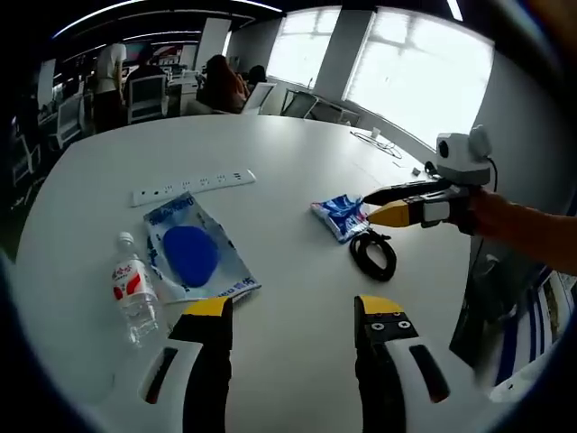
the white power strip at x=192, y=184 camera range (meters): 0.373
farthest of the white counter at x=270, y=163 and the blue tissue pack at x=342, y=217: white counter
Distance (the blue tissue pack at x=342, y=217, the white power strip at x=192, y=184) (meters): 0.332
the spot at pixel x=253, y=93 range from camera (meters): 1.383
Distance (the white counter at x=270, y=163, the spot at pixel x=313, y=314) (meters): 0.420
real distance the spot at pixel x=253, y=93 to the spot at pixel x=136, y=190 (meters): 1.474
farther from camera (the spot at pixel x=187, y=216 vs the spot at pixel x=389, y=77): spot at pixel x=389, y=77
the spot at pixel x=301, y=69 range from camera (meters): 2.795
